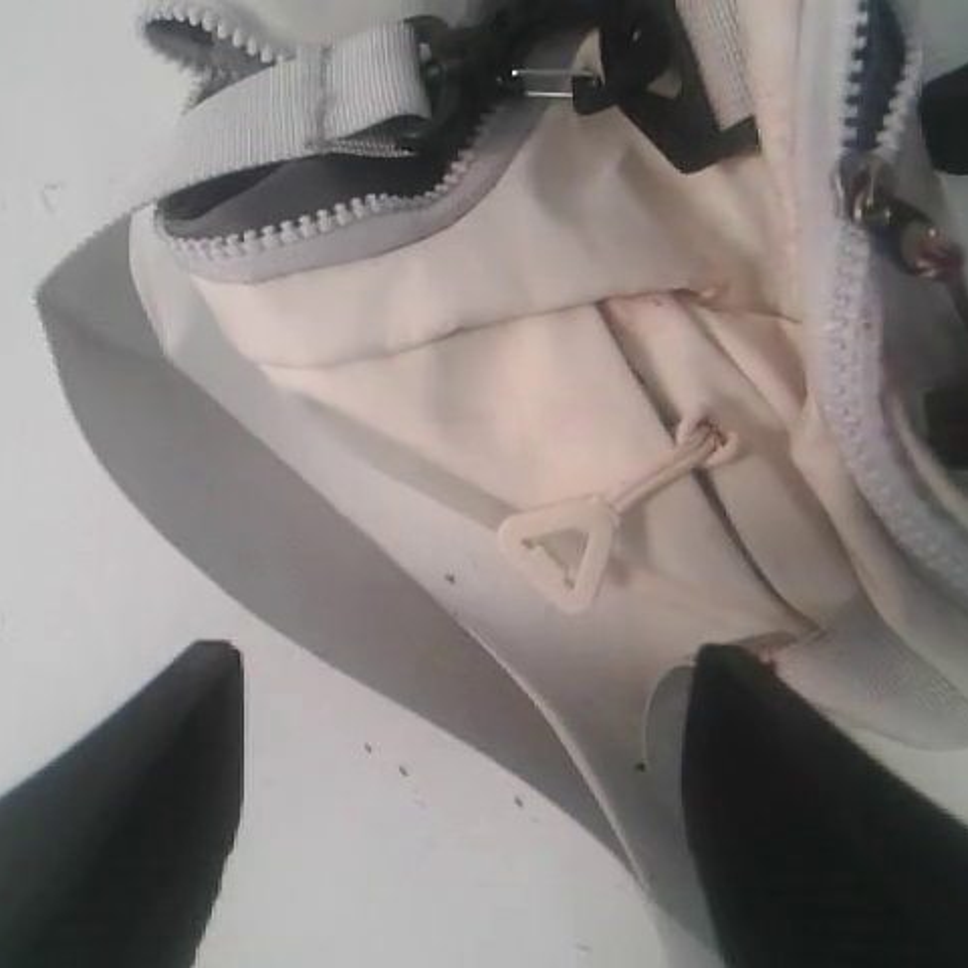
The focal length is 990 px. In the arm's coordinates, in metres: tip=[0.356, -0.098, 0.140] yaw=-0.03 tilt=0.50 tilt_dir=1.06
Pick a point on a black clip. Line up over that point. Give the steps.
Black clip: pixel (626, 81)
Going straight down, the gripper lands at: (332, 608)
Gap right in the image ≈ 0.045 m
Gap up in the image ≈ 0.107 m
Image right, in the arm's axes = (cos(yaw), sin(yaw)) = (cos(-0.03), sin(-0.03)) = (1.000, -0.030)
Image up, in the arm's axes = (-sin(yaw), cos(yaw)) = (0.030, 1.000)
Move = gap right · image right + gap up · image up = 0.045 · (1.000, -0.030) + 0.107 · (0.030, 1.000) = (0.048, 0.106) m
New position = tip + move = (0.356, -0.098) + (0.048, 0.106) = (0.404, 0.008) m
Distance to move = √(0.048² + 0.106²) = 0.116 m
Lined up to begin with (within 0.02 m)? 0.116 ≥ 0.02, so no
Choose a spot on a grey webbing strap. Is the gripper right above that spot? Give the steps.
Grey webbing strap: pixel (263, 525)
Going straight down, the gripper lands at: (332, 608)
Gap right in the image ≈ -0.018 m
Gap up in the image ≈ 0.021 m
Image right, in the arm's axes = (cos(yaw), sin(yaw)) = (cos(-0.03), sin(-0.03)) = (1.000, -0.030)
Image up, in the arm's axes = (-sin(yaw), cos(yaw)) = (0.030, 1.000)
Move = gap right · image right + gap up · image up = -0.018 · (1.000, -0.030) + 0.021 · (0.030, 1.000) = (-0.017, 0.022) m
New position = tip + move = (0.356, -0.098) + (-0.017, 0.022) = (0.339, -0.076) m
Distance to move = √((-0.017)² + 0.022²) = 0.028 m
Lined up (within 0.02 m)? 0.028 ≥ 0.02, so no
